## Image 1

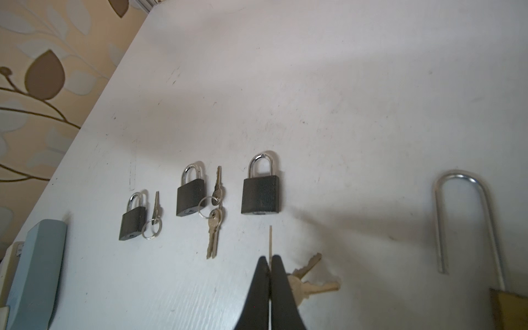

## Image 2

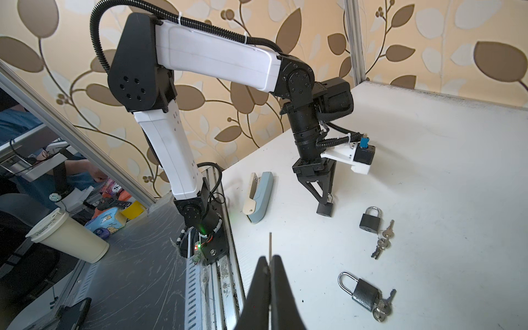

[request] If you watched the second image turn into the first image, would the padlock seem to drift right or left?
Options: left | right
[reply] left
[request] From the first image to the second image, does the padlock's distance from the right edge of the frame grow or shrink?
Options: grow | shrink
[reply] shrink
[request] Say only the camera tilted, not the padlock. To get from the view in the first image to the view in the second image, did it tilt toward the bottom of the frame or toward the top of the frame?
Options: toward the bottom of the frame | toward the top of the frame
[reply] toward the top of the frame
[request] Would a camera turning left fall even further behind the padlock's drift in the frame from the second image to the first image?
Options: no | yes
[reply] no
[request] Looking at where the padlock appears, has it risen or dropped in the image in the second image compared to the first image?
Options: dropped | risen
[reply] dropped
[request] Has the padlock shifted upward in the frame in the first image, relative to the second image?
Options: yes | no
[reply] yes
